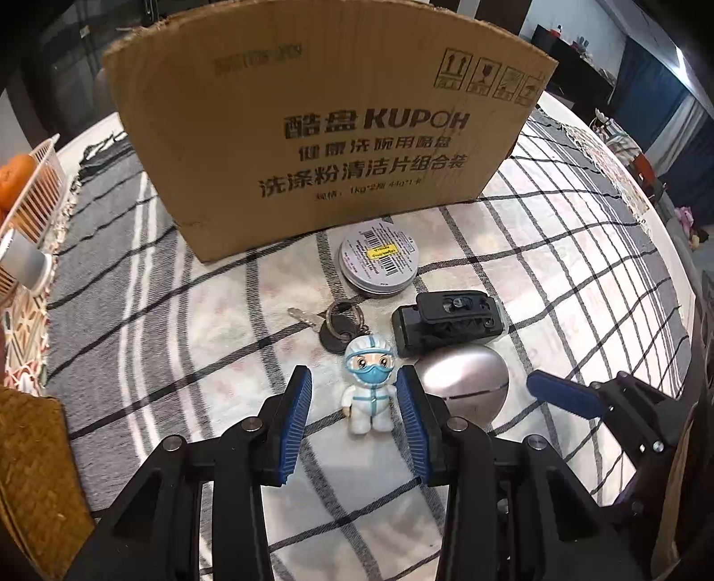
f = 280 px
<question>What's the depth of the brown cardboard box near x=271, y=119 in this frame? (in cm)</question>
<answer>9.1 cm</answer>
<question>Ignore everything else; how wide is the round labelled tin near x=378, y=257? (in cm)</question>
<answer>4.8 cm</answer>
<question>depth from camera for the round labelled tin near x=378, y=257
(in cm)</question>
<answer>16.2 cm</answer>
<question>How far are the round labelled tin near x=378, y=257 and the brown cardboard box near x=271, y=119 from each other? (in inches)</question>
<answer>3.9 in</answer>
